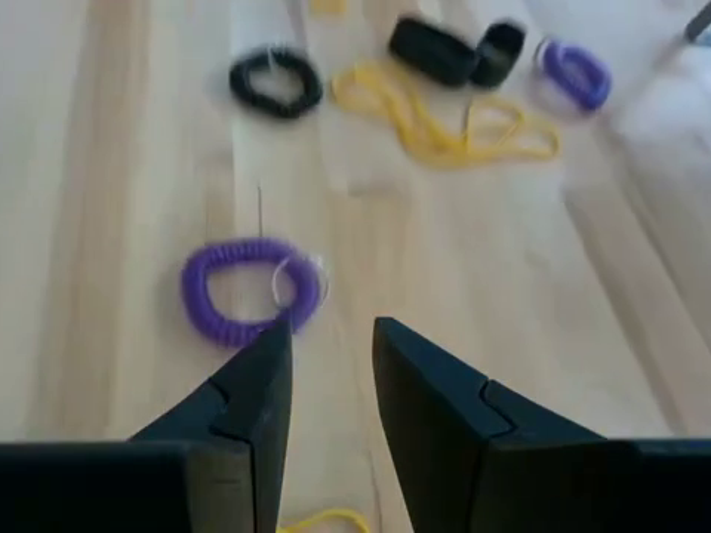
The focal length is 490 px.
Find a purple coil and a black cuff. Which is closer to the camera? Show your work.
Purple coil: at (221, 256), depth ≈ 19.7 cm
Black cuff: at (258, 61), depth ≈ 26.2 cm
Depths: 19.7 < 26.2
Closer: purple coil
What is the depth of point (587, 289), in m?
0.25
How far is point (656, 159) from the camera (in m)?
0.30
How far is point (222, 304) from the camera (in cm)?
19.6
